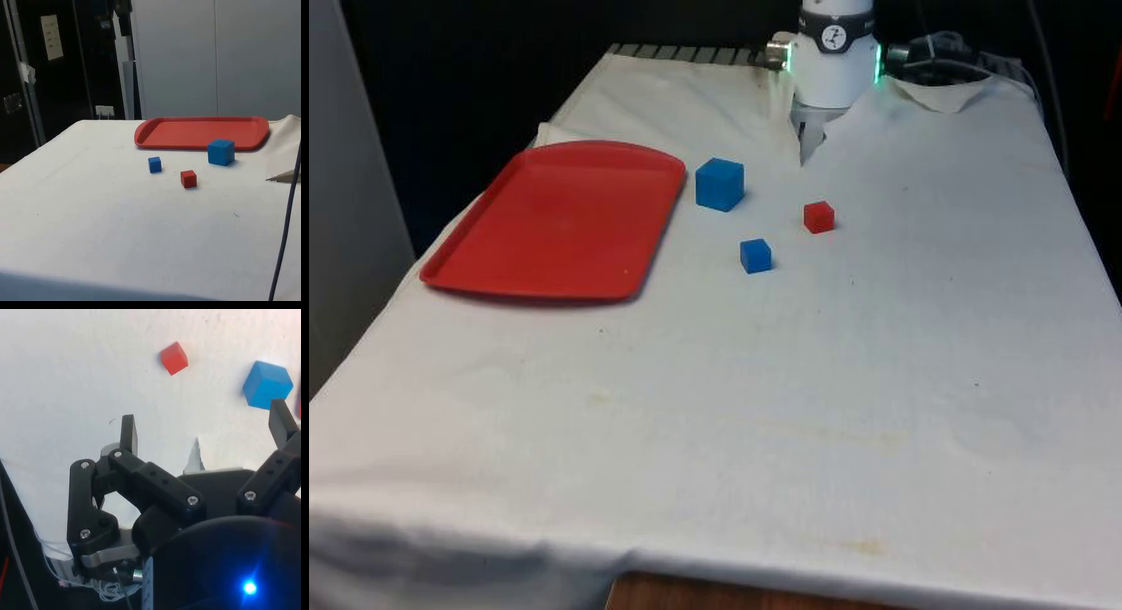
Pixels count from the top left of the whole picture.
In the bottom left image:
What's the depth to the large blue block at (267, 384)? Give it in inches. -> That's 21.6 in.
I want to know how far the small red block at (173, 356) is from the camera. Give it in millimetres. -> Its depth is about 544 mm.
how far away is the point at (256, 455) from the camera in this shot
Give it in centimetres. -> I'd say 71.4 cm.
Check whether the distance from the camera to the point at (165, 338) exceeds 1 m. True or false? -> False.
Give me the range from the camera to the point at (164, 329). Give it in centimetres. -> Close to 54.7 cm.
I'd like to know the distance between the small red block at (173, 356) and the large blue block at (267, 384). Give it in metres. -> Close to 0.138 m.
